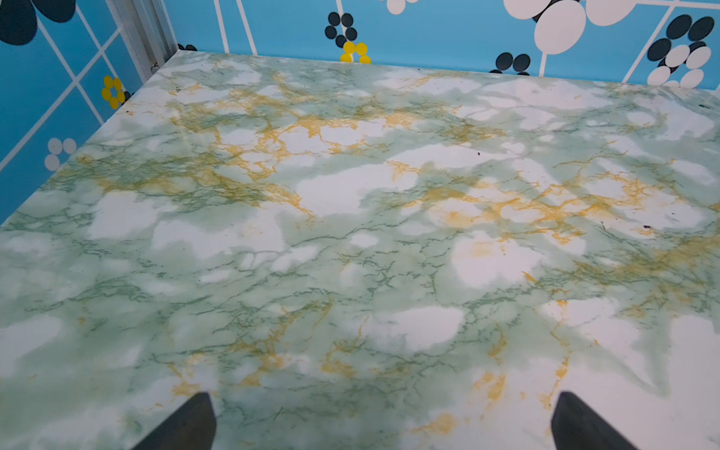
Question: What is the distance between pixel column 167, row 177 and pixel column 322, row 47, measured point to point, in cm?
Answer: 24.8 cm

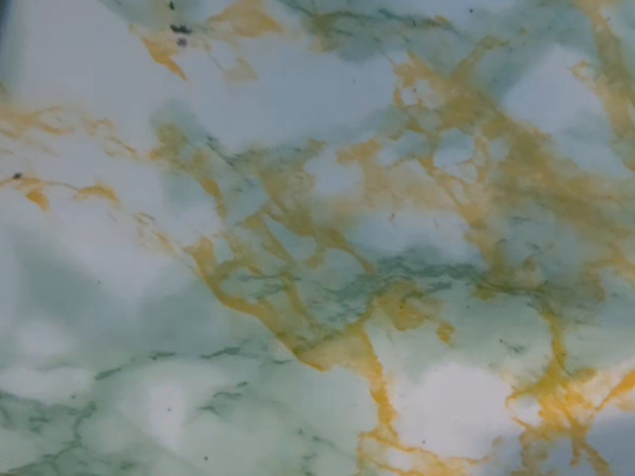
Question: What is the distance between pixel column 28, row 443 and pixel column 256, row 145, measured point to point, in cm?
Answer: 9.1 cm

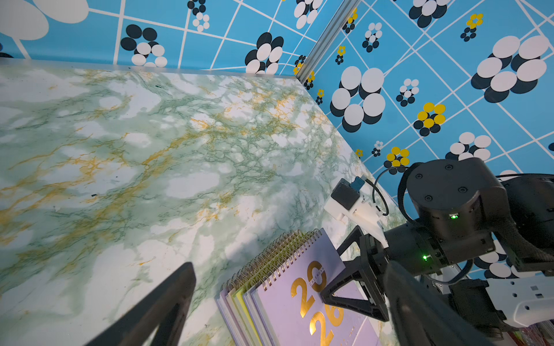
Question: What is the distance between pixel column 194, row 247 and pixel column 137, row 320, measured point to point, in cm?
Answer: 23.4 cm

